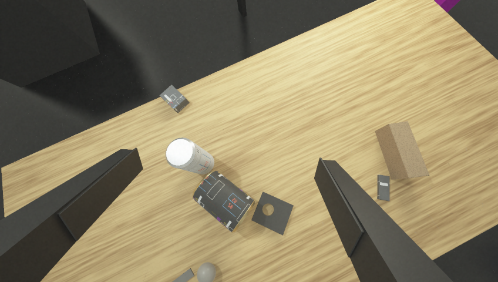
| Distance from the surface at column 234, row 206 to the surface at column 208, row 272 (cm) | 13.8 cm |
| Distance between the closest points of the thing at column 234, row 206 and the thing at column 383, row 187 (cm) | 26.2 cm |
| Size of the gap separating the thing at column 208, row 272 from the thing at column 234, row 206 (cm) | 7.7 cm |
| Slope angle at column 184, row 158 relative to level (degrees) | 0° |
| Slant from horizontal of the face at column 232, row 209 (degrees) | 4° |
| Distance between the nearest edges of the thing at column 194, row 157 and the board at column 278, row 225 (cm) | 12.7 cm |
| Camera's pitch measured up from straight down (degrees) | 16° |
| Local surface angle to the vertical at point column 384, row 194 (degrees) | 90° |
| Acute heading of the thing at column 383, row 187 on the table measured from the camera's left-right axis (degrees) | 79° |
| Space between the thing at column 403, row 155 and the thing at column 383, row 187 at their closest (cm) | 0.6 cm |
